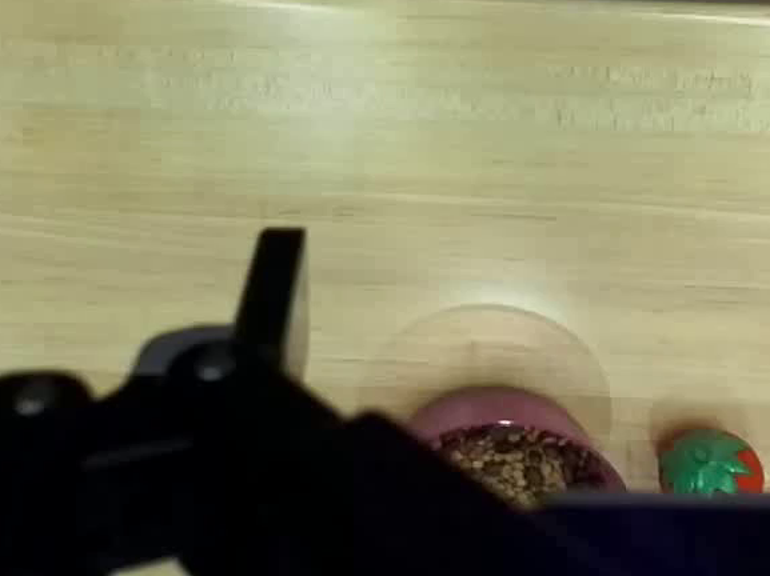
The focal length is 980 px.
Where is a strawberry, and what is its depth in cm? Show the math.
Position in the image: (710, 463)
Edges: (657, 462), (759, 462)
Span in the image = 759 − 657 = 102 px
True span ≈ 4.4 cm
Depth = focal length × true span ÷ span in the image = 980 × 4.4 ÷ 102 = 42.3 cm
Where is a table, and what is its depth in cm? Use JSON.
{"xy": [398, 135], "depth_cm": 41.9}
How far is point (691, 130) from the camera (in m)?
0.414
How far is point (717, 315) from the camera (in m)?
0.442
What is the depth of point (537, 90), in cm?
41.0
